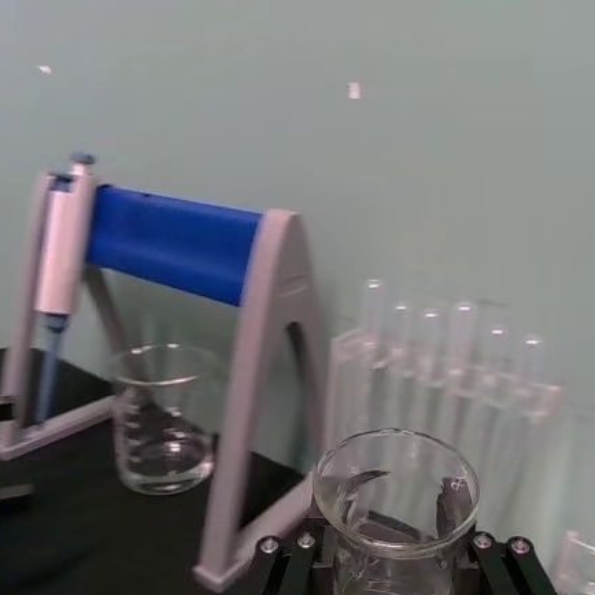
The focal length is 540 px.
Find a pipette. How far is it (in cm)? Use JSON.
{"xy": [71, 192], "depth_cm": 44.2}
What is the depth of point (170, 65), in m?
0.51
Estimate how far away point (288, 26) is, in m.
0.43
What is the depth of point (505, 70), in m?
0.35
